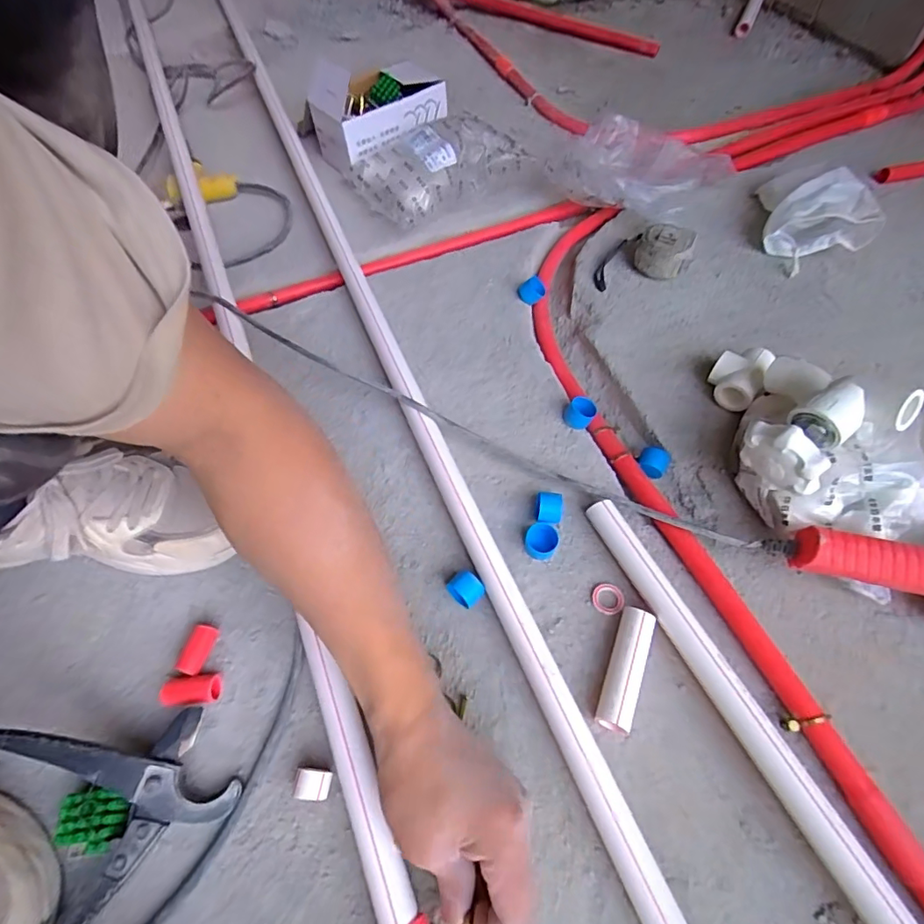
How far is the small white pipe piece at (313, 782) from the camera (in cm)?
36.8
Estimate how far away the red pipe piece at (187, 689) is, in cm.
41.0
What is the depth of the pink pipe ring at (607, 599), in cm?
43.4
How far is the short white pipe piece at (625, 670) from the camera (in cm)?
39.8
